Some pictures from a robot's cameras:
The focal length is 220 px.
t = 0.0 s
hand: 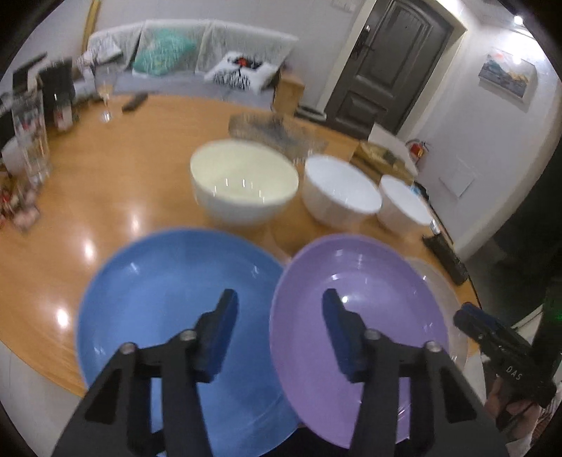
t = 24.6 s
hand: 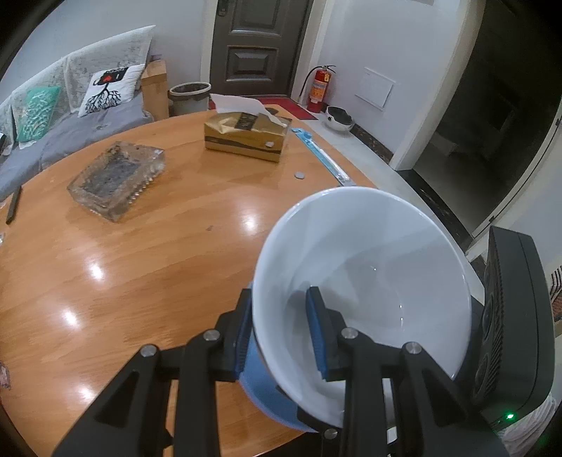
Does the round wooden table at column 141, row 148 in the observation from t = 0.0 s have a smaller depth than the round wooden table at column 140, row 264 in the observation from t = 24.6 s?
No.
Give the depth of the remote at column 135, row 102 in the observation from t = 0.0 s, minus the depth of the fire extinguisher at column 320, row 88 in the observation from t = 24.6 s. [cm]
-122 centimetres.
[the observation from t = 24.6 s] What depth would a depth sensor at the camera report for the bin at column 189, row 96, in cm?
104 centimetres.
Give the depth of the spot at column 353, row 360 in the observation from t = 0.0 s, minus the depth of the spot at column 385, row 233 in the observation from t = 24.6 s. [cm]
-6 centimetres.
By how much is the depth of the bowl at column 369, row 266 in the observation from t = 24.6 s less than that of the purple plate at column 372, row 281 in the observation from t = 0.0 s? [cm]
8 centimetres.
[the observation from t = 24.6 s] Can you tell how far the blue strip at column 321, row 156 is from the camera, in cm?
45 centimetres.
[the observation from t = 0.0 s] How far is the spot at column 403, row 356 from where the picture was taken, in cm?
6 centimetres.
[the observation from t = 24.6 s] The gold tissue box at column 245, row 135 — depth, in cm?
36 centimetres.
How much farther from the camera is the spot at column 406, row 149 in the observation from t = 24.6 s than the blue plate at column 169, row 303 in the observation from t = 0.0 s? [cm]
114 centimetres.
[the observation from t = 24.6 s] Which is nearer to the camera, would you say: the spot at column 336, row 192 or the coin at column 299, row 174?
The spot at column 336, row 192.
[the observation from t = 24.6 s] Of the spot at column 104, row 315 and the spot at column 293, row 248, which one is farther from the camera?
The spot at column 104, row 315.
